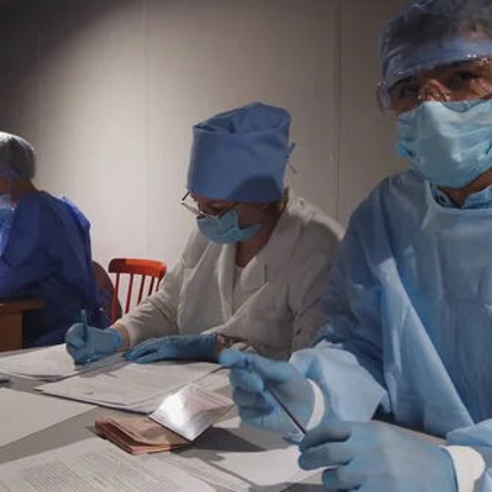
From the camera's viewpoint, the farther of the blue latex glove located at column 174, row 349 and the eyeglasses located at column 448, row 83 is the blue latex glove.
